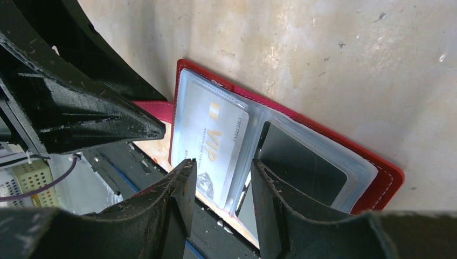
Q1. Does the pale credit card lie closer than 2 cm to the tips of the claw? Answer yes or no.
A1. no

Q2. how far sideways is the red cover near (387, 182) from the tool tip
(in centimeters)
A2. right by 7.8 cm

